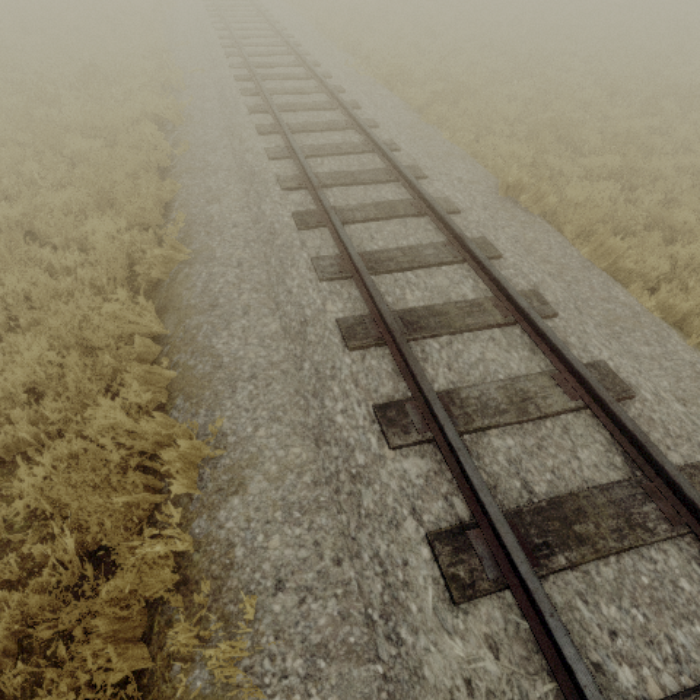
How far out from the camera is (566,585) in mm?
3335

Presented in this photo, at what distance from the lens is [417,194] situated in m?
7.21

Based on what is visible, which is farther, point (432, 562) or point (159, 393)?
point (159, 393)

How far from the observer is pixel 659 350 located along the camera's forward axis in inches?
211

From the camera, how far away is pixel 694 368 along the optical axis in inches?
204

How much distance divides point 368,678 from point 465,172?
312 inches

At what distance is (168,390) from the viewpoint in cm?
484

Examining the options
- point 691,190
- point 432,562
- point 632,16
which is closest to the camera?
point 432,562

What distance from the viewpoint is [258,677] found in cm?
295

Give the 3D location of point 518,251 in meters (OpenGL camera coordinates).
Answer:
(2.31, 1.37, -6.51)

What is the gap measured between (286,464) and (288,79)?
36.2 feet

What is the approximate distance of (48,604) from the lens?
3529mm

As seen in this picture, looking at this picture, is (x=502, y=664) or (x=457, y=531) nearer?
(x=502, y=664)

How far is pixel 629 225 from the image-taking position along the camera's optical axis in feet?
26.6

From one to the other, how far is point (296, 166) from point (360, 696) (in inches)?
284

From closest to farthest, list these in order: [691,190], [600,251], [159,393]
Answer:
[159,393] → [600,251] → [691,190]

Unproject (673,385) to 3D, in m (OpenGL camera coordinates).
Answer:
(3.33, -0.36, -4.99)

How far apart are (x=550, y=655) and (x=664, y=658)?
76cm

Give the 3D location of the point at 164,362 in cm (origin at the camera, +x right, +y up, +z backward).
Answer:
(-202, -12, -497)

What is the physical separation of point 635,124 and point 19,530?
1327 centimetres

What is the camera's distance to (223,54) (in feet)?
43.3

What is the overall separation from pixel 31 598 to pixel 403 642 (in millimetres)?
2549

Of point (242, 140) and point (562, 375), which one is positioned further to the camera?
point (242, 140)
